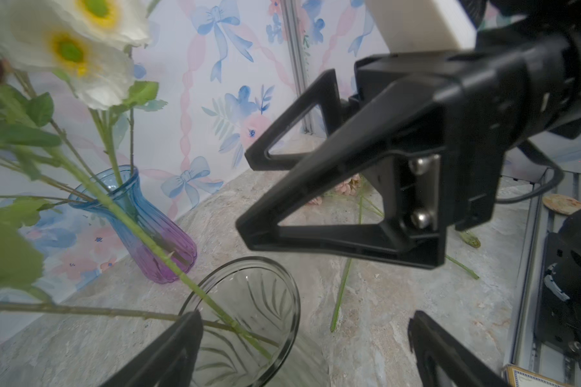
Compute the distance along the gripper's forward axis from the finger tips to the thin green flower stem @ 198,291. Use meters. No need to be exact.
Approx. 0.07 m.
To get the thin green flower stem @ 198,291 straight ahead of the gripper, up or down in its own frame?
Move down.
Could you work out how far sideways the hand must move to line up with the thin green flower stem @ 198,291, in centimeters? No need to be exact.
9 cm left, roughly.
